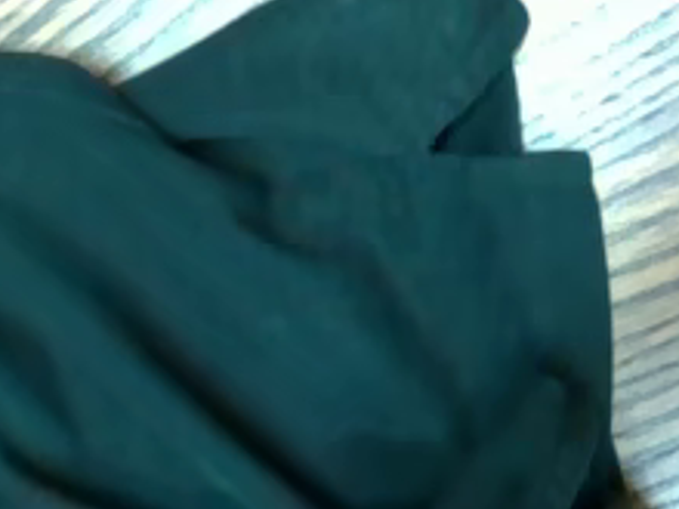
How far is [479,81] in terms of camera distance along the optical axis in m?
0.267

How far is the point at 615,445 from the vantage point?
27.5 cm

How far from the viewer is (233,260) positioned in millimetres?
281

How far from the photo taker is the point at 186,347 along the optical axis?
0.288 m

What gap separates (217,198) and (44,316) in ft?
0.216

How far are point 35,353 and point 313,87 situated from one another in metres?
0.116

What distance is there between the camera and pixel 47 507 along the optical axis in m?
0.296

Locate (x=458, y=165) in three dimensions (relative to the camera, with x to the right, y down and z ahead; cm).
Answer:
(3.0, -2.3, 27.0)

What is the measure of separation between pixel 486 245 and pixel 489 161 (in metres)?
0.022

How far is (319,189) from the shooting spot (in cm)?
27.7

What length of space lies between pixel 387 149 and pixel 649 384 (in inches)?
3.64

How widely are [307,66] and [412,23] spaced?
0.030 m

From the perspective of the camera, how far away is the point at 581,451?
268 millimetres

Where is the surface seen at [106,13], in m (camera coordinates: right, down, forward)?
(-0.068, -0.069, 0.287)

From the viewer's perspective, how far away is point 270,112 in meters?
0.276

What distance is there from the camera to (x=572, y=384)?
27.1 centimetres

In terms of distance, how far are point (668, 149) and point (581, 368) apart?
0.060 metres

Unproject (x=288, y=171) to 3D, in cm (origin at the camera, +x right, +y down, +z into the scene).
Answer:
(-1.5, -2.3, 27.8)
